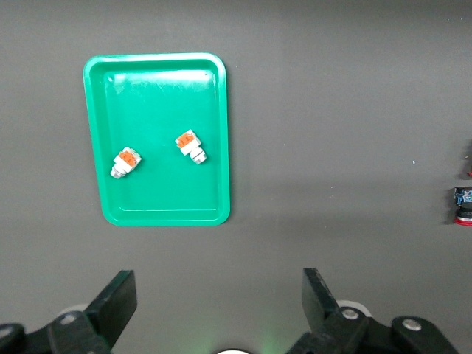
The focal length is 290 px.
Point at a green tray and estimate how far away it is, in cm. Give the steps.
Position in the image: (146, 99)
Opposite edges: (154, 54), (158, 225)
Span in the image = √((158 - 154)² + (225 - 54)²) = 171 px
Physical span ≈ 33.0 cm
Depth = focal length × physical span / span in the image = 290 × 33.0 / 171 = 56.0 cm
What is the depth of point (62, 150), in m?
0.586
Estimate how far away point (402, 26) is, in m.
0.513
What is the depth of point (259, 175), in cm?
58.7
